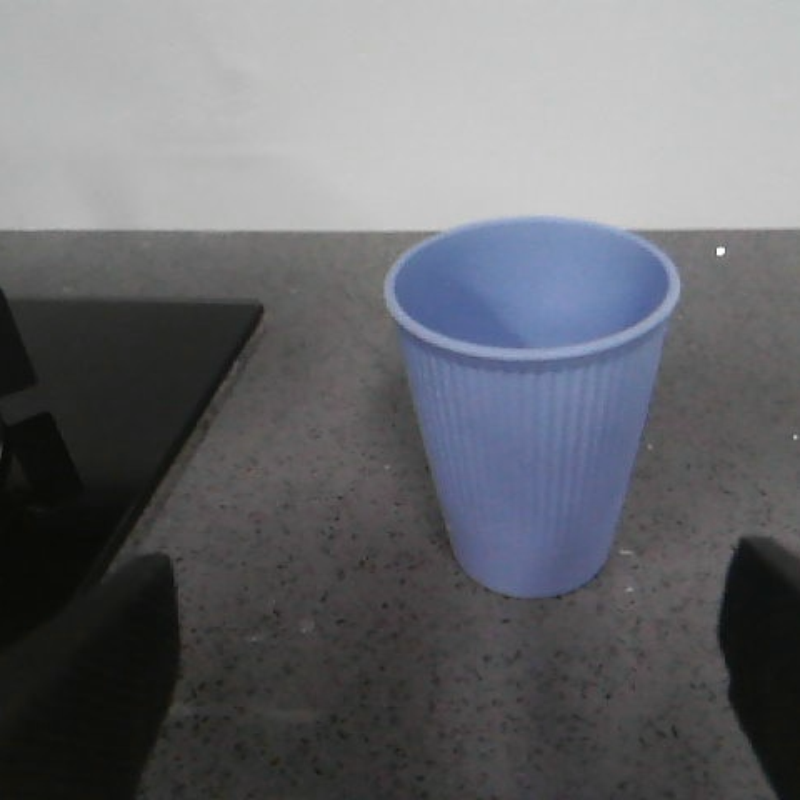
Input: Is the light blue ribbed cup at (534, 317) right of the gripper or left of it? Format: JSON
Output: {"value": "right"}
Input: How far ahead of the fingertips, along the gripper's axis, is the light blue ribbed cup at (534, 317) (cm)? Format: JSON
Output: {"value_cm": 17.0}
